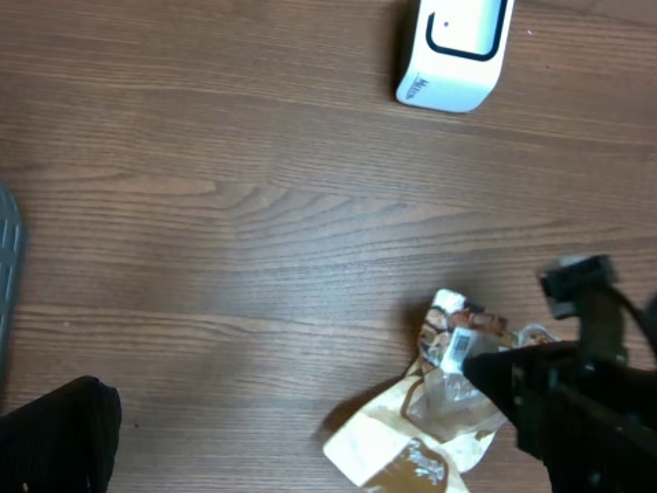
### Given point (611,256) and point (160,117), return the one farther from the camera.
point (611,256)

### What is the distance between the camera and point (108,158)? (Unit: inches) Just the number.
15.8

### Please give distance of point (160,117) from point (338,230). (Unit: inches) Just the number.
7.9

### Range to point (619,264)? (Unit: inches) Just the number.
19.2

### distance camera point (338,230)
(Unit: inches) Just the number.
17.1

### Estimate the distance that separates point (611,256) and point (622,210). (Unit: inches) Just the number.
2.2

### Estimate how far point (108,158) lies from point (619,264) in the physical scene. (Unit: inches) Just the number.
21.2

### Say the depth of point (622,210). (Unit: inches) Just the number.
19.7

